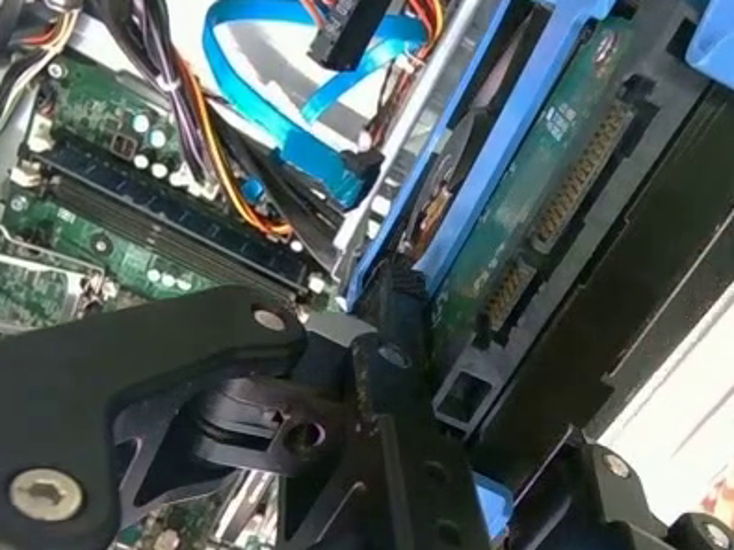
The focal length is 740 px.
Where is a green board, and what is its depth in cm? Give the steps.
Pixel: (485, 270)
Edge pixels: (435, 363), (631, 36)
Apparent size = √((631 − 435)² + (363 − 36)²) = 381 px
Actual size ≈ 6.1 cm
Depth = focal length × actual size ÷ apparent size = 740 × 6.1 ÷ 381 = 11.8 cm
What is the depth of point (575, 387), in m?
0.124
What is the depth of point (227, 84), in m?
0.192
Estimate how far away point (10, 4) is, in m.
0.259
